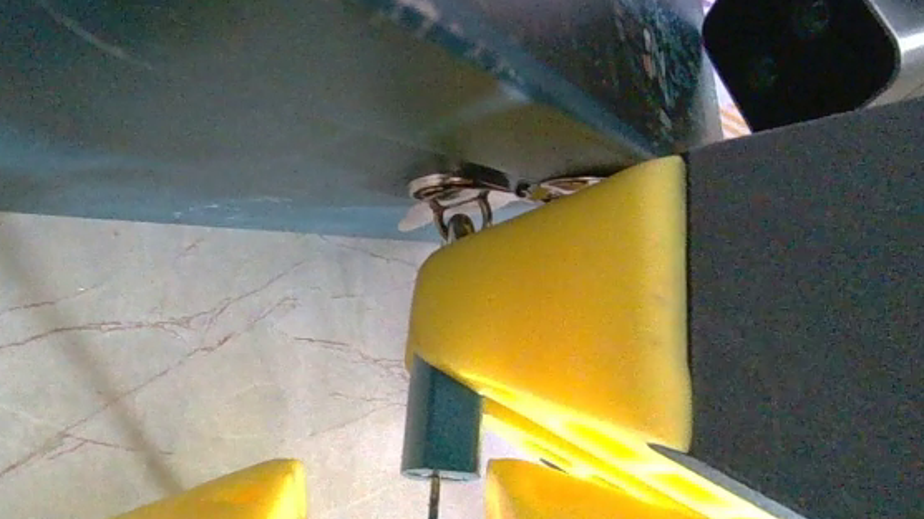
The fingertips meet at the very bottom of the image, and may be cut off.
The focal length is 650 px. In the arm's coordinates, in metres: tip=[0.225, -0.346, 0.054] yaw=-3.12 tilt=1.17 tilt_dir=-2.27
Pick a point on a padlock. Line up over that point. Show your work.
Padlock: at (442, 421)
Where the gripper would land: (395, 493)
Error right in the image ≈ 0.001 m
Error up in the image ≈ 0.010 m
Image right, in the arm's axes = (cos(yaw), sin(yaw)) = (cos(-3.12), sin(-3.12)) = (-1.000, -0.022)
Image up, in the arm's axes = (-sin(yaw), cos(yaw)) = (0.022, -1.000)
Move = error right * image right + error up * image up = 0.001 * (-1.000, -0.022) + 0.010 * (0.022, -1.000) = (-0.001, -0.010) m
Target = tip + move = (0.225, -0.346) + (-0.001, -0.010) = (0.224, -0.356) m
Length of the move = sqrt((-0.001)^2 + (-0.010)^2) = 0.010 m
Already lined up (within 0.02 m)? 0.010 < 0.02, so yes
